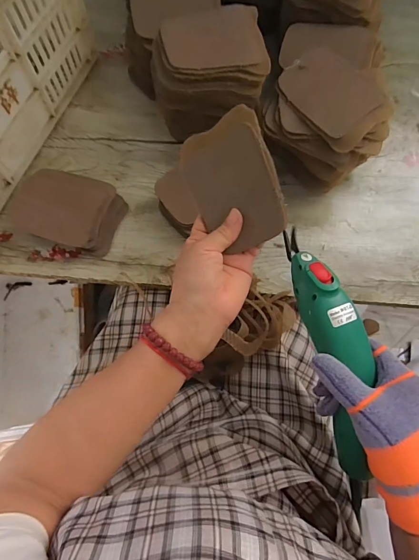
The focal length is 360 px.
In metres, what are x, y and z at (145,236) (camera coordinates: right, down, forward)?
(-0.086, -0.058, 0.479)

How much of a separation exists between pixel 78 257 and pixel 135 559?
356 mm

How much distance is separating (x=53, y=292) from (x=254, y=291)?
72.0 centimetres

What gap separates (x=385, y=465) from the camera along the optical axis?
278 mm

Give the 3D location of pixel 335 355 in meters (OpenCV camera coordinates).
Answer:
(0.107, 0.064, 0.301)

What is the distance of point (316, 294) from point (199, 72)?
11.36 inches

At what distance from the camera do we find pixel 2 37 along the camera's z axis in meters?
0.40

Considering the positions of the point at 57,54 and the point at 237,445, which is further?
the point at 57,54

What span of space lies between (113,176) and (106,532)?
42.6 centimetres

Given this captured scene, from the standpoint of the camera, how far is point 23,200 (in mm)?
466

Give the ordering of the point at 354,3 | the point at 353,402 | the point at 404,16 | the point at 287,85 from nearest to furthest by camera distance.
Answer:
the point at 353,402, the point at 287,85, the point at 354,3, the point at 404,16

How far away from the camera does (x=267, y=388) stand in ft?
1.47

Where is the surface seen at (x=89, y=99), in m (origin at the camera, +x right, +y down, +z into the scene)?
(-0.185, -0.278, 0.547)

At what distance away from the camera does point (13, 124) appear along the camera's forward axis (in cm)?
46.5

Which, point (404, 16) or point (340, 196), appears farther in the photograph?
point (404, 16)

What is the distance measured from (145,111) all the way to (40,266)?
0.28 metres

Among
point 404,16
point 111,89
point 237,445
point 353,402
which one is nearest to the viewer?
point 353,402

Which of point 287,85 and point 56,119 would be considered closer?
point 287,85

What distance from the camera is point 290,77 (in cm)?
42.7

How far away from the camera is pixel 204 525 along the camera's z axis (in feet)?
0.70

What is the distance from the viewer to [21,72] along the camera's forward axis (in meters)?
0.45

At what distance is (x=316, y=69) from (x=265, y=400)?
40.7 centimetres

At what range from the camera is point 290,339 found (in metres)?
0.46
